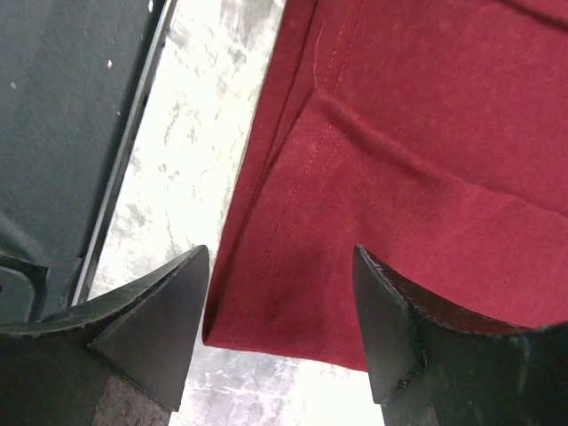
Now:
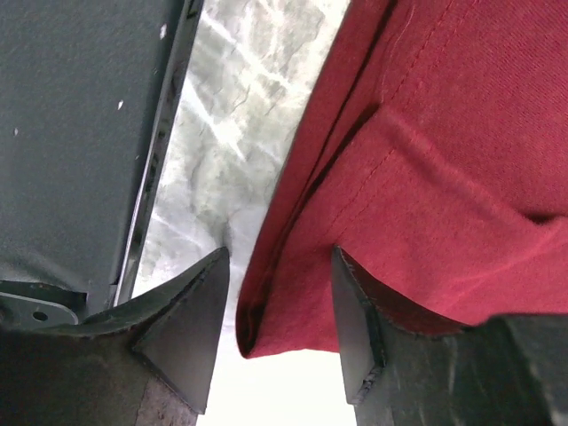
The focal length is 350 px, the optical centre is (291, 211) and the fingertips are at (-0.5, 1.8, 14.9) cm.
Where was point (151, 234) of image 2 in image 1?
[122, 196]
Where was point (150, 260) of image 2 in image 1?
[119, 227]
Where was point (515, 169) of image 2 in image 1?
[431, 123]
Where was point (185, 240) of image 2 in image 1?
[155, 204]
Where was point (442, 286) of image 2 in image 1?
[394, 256]
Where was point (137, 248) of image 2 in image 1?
[107, 215]
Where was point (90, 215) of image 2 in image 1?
[67, 174]
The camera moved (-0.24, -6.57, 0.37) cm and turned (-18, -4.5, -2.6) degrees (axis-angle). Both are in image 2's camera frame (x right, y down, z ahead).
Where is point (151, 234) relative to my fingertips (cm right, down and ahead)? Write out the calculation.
Same point in image 1: (122, 196)
Lens distortion: small
Without the rotation = (122, 196) rotated by (18, 4.5, 2.6) degrees = (148, 76)
Shift in y = 76 - 234 = -158 px
Pixels from centre = 76 - 211 = -135 px
Depth = (focal length * move down - pixels from centre * move ahead) / shift = (350 * (-6.57) - (-135) * 0.37) / (-158) = (-2299.5 - (-49.95)) / (-158) = -2249.55 / (-158) = 14.2 cm
Right of the camera = (x - centre x) * depth / focal length = (151 - 291) * 14.2 / 350 = -5.7 cm
Down from the camera = (y - centre y) * depth / focal length = (234 - 211) * 14.2 / 350 = 0.9 cm
From the fingertips = (right, down, depth) - fingertips = (-5.7, 0.9, 14.2) - (-0.5, 1.8, 14.9) = (-5.2, -0.9, -0.7) cm
Between the fingers? no
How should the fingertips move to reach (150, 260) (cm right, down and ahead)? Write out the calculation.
Same point in image 1: (119, 227)
Lens distortion: small
Without the rotation = (119, 227) rotated by (18, 4.5, 2.6) degrees = (148, 109)
Shift in y = 109 - 260 = -151 px
Pixels from centre = 109 - 211 = -102 px
Depth = (focal length * move down - pixels from centre * move ahead) / shift = (350 * (-6.57) - (-102) * 0.37) / (-151) = (-2299.5 - (-37.74)) / (-151) = -2261.76 / (-151) = 15.0 cm
Right of the camera = (x - centre x) * depth / focal length = (150 - 291) * 15.0 / 350 = -6.0 cm
Down from the camera = (y - centre y) * depth / focal length = (260 - 211) * 15.0 / 350 = 2.1 cm
From the fingertips = (right, down, depth) - fingertips = (-6.0, 2.1, 15.0) - (-0.5, 1.8, 14.9) = (-5.5, 0.3, 0.1) cm
Between the fingers? no
